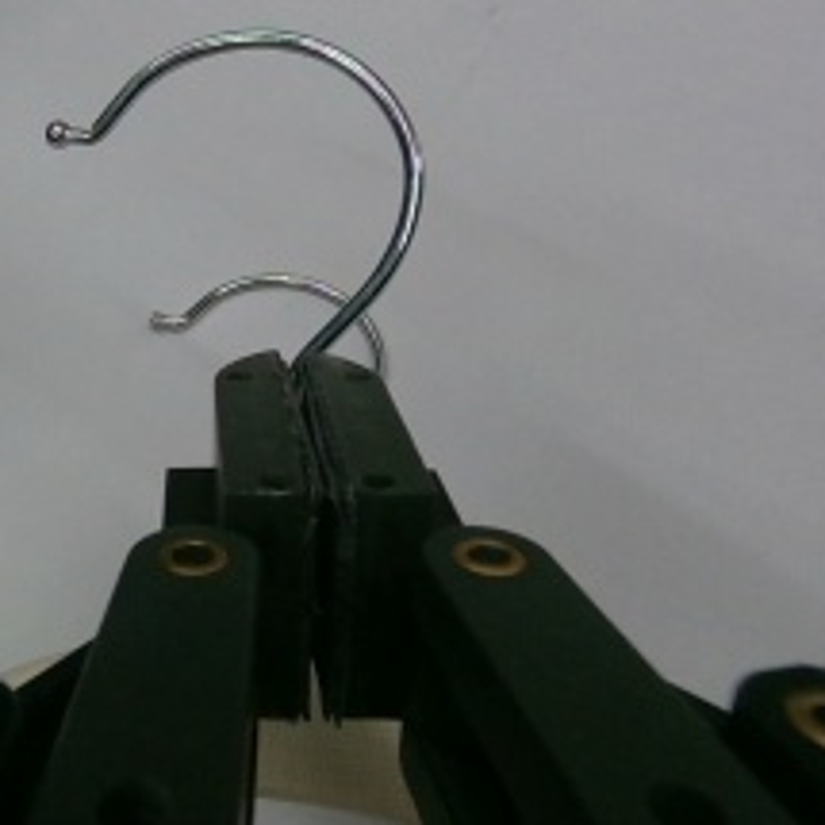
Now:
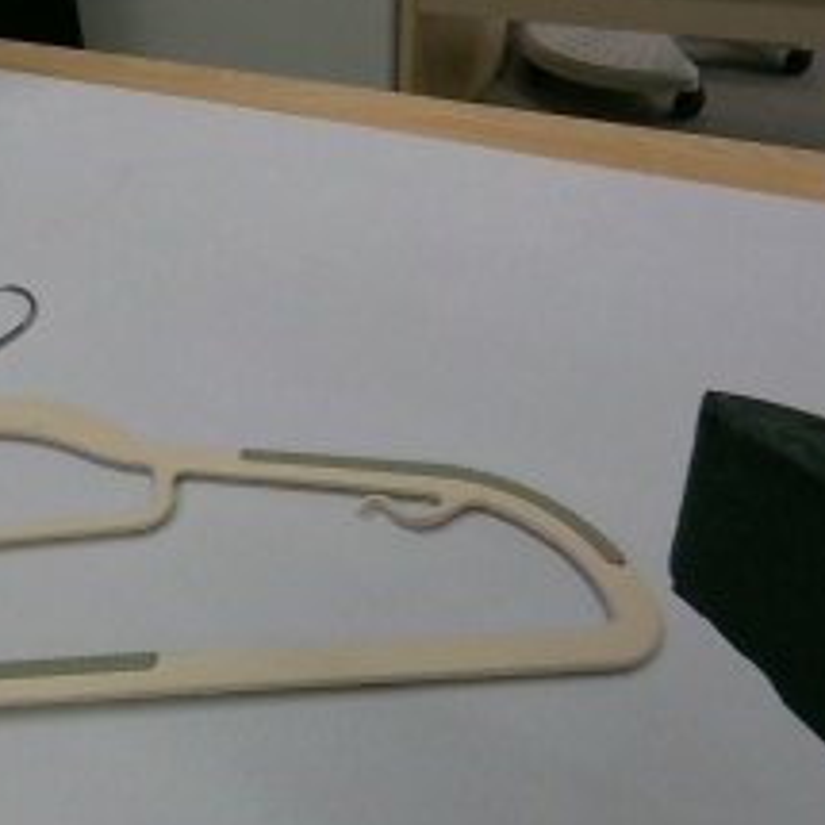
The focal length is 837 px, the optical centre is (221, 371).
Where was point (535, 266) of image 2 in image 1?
out of view
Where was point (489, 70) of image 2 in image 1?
out of view
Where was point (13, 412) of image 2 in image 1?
hidden
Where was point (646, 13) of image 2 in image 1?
out of view
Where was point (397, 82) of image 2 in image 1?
out of view
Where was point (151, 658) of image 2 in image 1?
out of view
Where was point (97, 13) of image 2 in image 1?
out of view
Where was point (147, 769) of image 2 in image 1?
out of view
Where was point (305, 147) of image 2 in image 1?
out of view
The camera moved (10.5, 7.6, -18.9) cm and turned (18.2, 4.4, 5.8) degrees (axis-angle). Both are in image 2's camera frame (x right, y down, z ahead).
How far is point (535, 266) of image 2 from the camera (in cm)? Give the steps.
In image 1: out of view, so can't triangulate
Depth by eye: about 34.5 cm
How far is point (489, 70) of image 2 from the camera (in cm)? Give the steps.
In image 1: out of view, so can't triangulate
Depth by eye: about 190.5 cm
